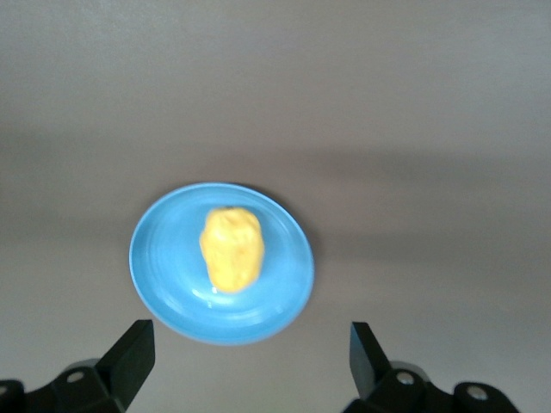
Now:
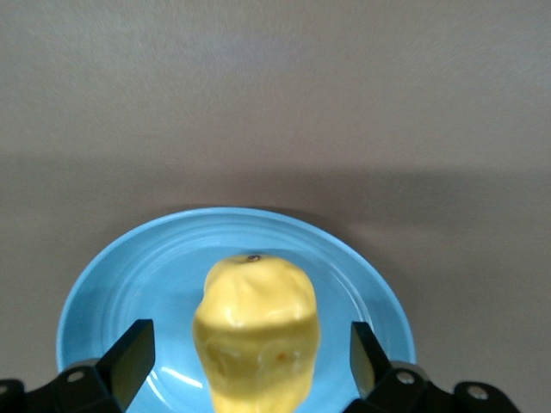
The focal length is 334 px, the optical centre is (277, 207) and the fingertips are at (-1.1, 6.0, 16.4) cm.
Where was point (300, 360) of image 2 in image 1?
[250, 254]
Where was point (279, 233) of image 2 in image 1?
[244, 196]
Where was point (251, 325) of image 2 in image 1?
[227, 237]
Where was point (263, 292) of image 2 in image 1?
[233, 223]
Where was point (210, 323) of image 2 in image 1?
[208, 237]
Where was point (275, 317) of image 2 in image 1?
[238, 234]
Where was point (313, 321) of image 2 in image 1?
[257, 237]
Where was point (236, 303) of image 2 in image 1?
[220, 227]
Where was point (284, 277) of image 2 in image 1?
[244, 217]
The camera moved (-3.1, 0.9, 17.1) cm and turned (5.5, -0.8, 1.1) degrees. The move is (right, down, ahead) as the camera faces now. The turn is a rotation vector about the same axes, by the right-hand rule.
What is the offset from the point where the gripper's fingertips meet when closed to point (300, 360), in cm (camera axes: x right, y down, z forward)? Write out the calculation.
Match in image 1: (250, 254)
Lens distortion: small
Without the rotation = (250, 254) rotated by (-5.5, 0.8, -1.1) degrees = (255, 288)
Disparity in y = 288 - 360 = -72 px
Pixels from centre = 288 - 207 = 81 px
Depth = (focal length · move down - pixels from centre · move ahead) / disparity = (334 · 0.9 - 81 · 17.1) / (-72) = (300.6 - 1385.1) / (-72) = -1084.5 / (-72) = 15.1 cm
Right of the camera = (x - centre x) · depth / focal length = (300 - 277) · 15.1 / 334 = 1.0 cm
Down from the camera = (y - centre y) · depth / focal length = (360 - 207) · 15.1 / 334 = 6.9 cm
Offset = (right, down, depth) - fingertips = (1.0, 6.9, 15.1) - (-1.1, 6.0, 16.4) = (2.1, 0.9, -1.3) cm
Would the fingertips close on that exact spot? maybe
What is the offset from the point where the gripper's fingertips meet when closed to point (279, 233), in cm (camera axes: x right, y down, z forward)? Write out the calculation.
Match in image 1: (244, 196)
Lens distortion: small
Without the rotation = (244, 196) rotated by (-5.5, 0.8, -1.1) degrees = (249, 229)
Disparity in x = 249 - 279 = -30 px
Pixels from centre = 249 - 277 = -28 px
Depth = (focal length · move right - pixels from centre · move ahead) / disparity = (334 · (-3.1) - (-28) · 17.1) / (-30) = (-1035.4 - (-478.8)) / (-30) = -556.6 / (-30) = 18.6 cm
Right of the camera = (x - centre x) · depth / focal length = (279 - 277) · 18.6 / 334 = 0.1 cm
Down from the camera = (y - centre y) · depth / focal length = (233 - 207) · 18.6 / 334 = 1.4 cm
Offset = (right, down, depth) - fingertips = (0.1, 1.4, 18.6) - (-1.1, 6.0, 16.4) = (1.2, -4.6, 2.2) cm
Would the fingertips close on that exact spot? no
